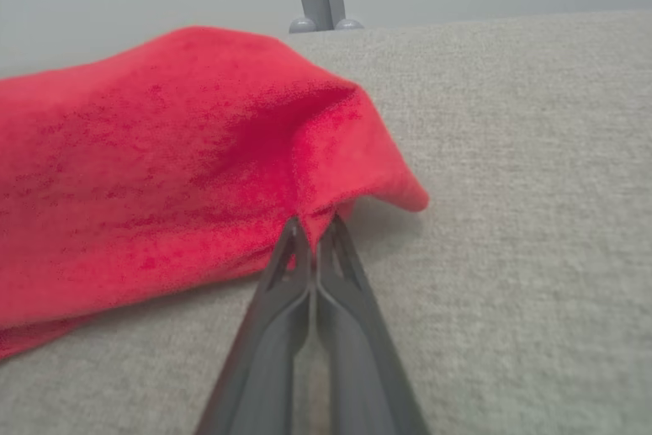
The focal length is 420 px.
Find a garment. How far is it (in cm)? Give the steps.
Pixel: (41, 198)
Opposite edges: (16, 78), (97, 311)
Apparent size = √((97 - 16)² + (311 - 78)²) = 247 px
Real size ≈ 5.9 cm
Depth = focal length · real size / apparent size = 420 · 5.9 / 247 = 10.0 cm
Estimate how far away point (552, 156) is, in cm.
12.5
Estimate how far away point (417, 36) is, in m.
0.21
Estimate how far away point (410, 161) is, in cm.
13.5
